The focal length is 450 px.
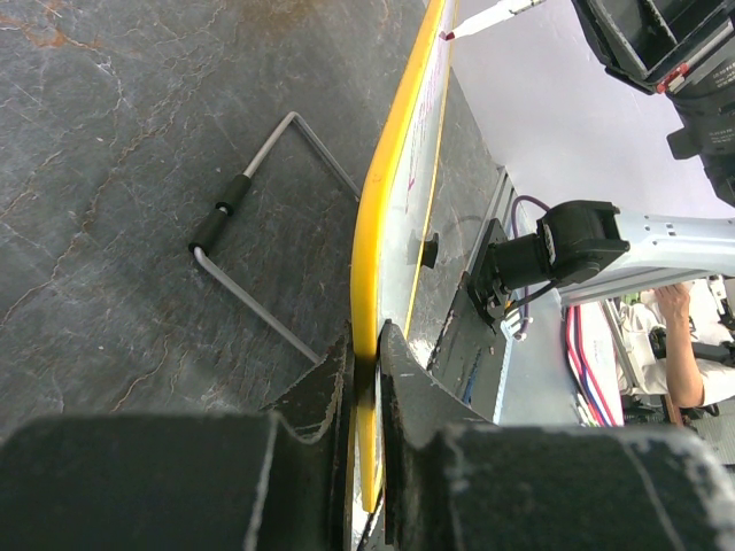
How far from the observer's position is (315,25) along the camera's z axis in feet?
1.261

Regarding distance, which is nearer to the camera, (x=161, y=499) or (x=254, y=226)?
(x=161, y=499)

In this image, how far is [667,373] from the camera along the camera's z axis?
3.967 ft

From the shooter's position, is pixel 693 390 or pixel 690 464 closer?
pixel 690 464

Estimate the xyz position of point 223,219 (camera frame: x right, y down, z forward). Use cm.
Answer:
(-7.9, -3.0, 23.5)

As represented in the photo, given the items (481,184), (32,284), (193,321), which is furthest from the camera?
(481,184)

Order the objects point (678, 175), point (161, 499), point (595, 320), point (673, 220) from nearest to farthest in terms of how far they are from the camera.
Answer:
point (161, 499) → point (673, 220) → point (678, 175) → point (595, 320)

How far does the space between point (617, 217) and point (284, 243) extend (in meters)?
0.400

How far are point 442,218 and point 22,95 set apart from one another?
0.395 meters

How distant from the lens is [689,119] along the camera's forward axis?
33.5cm

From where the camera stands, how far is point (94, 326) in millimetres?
175

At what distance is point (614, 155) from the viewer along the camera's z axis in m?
0.744

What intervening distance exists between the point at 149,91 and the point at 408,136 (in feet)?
0.548

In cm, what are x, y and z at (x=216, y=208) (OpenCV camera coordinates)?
(-8.3, -3.6, 23.7)

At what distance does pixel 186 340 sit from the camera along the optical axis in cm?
20.6

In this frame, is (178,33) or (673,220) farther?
(673,220)

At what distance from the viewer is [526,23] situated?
26.96 inches

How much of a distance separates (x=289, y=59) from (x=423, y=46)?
0.227 metres

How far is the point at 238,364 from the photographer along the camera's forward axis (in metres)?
0.226

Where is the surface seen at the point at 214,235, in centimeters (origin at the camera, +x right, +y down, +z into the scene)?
(-8.1, -2.1, 22.8)

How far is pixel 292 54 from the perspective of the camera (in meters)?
0.343

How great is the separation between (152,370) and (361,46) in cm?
38.4

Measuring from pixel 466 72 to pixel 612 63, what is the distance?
490 millimetres
